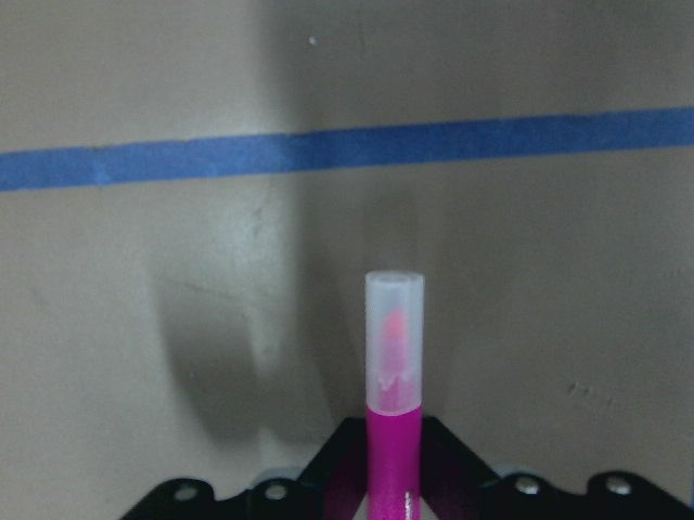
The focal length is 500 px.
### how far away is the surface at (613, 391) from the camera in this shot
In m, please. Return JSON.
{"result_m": 0.152}

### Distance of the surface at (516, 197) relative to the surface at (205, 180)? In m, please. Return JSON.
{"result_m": 0.085}

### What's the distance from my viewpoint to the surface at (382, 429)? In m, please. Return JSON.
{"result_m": 0.133}

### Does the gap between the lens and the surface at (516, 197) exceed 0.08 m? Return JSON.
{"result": true}

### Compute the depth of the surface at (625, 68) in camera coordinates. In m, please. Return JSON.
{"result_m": 0.132}

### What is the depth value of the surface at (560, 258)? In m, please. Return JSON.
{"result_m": 0.143}

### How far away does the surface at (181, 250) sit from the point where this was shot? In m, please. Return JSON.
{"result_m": 0.138}

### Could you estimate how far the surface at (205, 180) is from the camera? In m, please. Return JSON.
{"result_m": 0.134}

